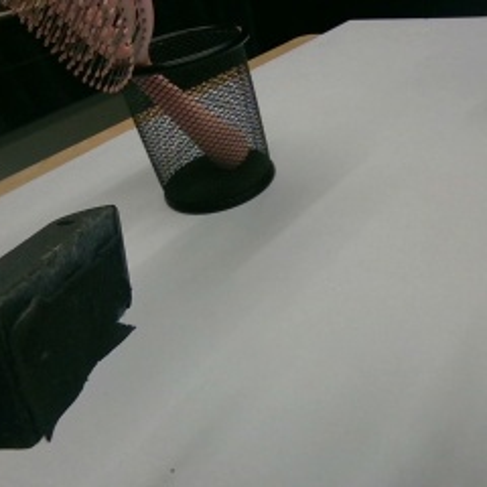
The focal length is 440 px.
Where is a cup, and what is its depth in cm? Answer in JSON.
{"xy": [187, 94], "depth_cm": 25.2}
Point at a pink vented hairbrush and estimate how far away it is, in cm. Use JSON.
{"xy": [96, 33], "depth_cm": 22.4}
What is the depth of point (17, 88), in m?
1.530
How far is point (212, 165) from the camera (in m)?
0.286
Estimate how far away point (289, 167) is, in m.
0.332
